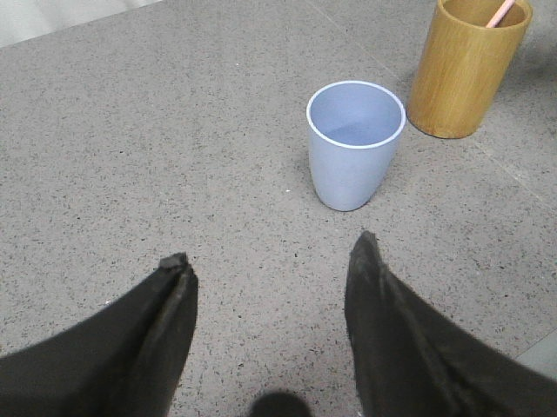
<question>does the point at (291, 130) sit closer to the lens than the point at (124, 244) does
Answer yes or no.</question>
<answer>no</answer>
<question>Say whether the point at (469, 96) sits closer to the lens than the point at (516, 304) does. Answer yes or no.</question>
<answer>no</answer>
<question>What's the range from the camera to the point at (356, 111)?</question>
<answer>about 38.2cm</answer>
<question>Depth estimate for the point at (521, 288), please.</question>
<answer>about 35.8cm</answer>
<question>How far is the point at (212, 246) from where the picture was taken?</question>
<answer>about 39.2cm</answer>
